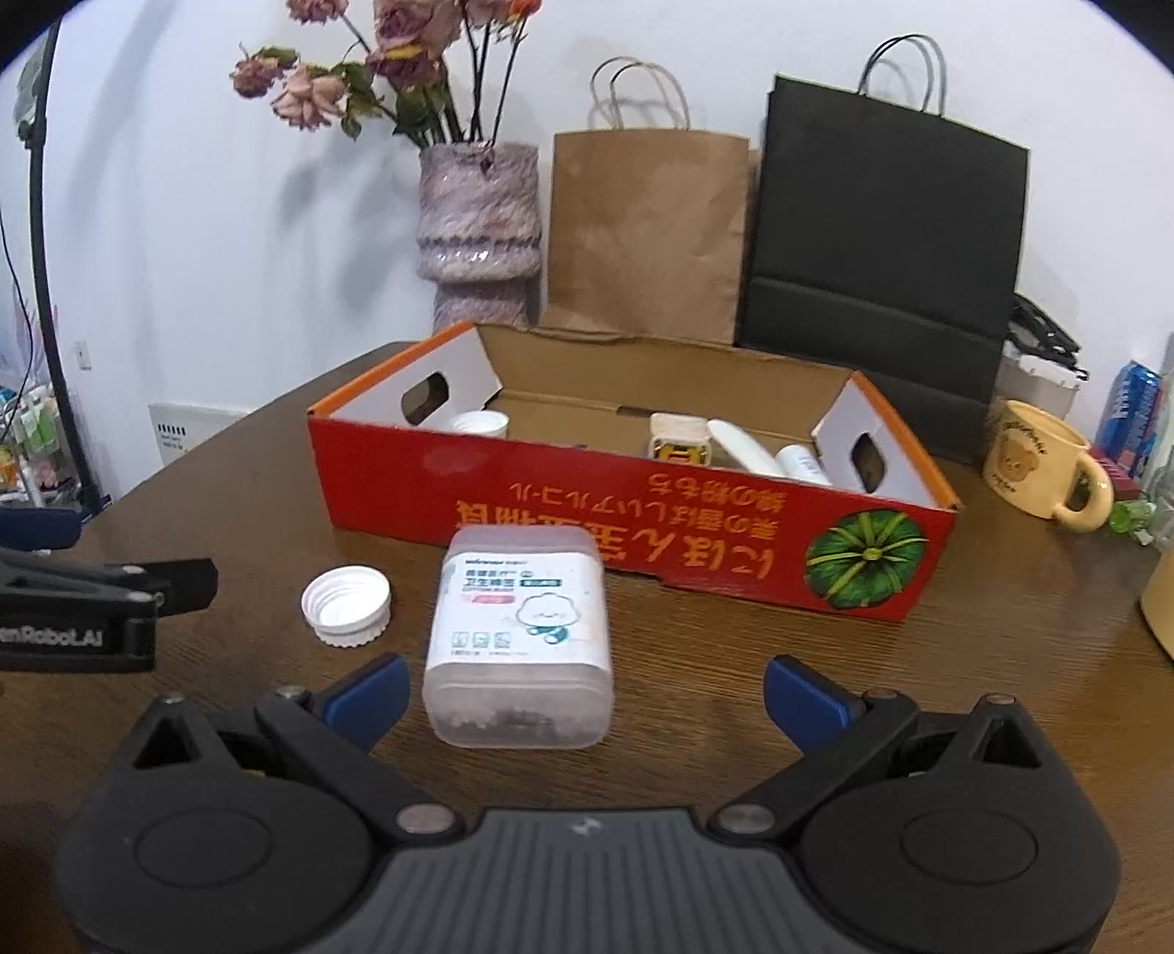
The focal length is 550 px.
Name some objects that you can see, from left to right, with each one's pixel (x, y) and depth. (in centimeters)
1. white bottle cap: [346, 607], 22.5 cm
2. red cardboard box: [469, 423], 38.6 cm
3. textured ceramic vase: [479, 232], 46.6 cm
4. white bottle cap: [487, 423], 38.4 cm
5. clear plastic container: [519, 656], 17.0 cm
6. brown paper bag: [648, 229], 47.5 cm
7. black paper bag: [887, 238], 37.6 cm
8. yellow mug: [1034, 460], 35.1 cm

